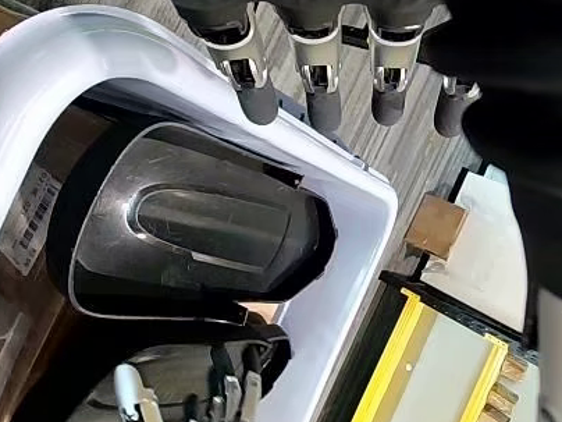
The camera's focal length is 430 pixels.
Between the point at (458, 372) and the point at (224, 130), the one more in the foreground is the point at (224, 130).
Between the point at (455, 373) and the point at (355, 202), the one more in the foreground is the point at (355, 202).
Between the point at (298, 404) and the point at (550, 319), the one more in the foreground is the point at (550, 319).
